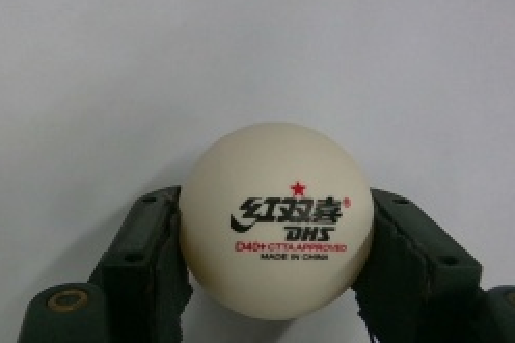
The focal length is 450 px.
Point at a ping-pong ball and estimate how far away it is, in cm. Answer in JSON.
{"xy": [275, 196], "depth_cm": 6.8}
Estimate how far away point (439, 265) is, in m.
0.06
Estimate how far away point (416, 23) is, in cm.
14.8
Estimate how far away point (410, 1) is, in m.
0.15
